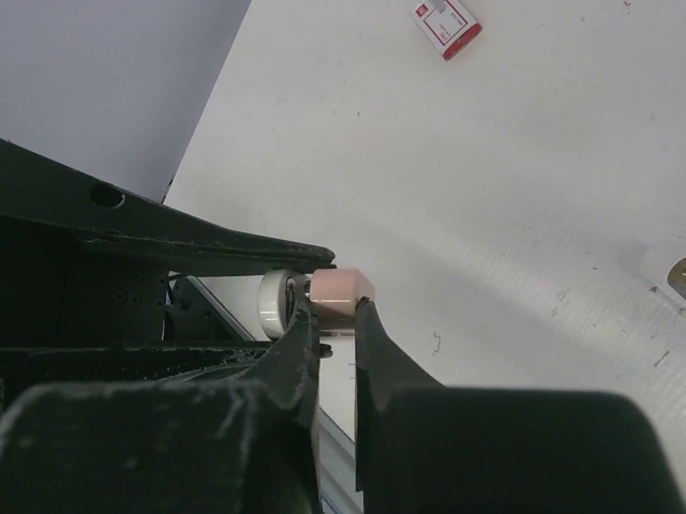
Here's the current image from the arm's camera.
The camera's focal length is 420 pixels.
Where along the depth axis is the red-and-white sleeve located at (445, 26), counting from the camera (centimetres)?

37.5cm.

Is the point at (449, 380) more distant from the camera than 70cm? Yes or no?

No.

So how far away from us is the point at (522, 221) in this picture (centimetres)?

31.9cm.

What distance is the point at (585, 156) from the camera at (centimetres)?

30.0cm.

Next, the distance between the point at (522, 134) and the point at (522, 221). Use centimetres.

7.1cm.

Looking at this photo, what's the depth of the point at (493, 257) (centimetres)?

32.8cm.

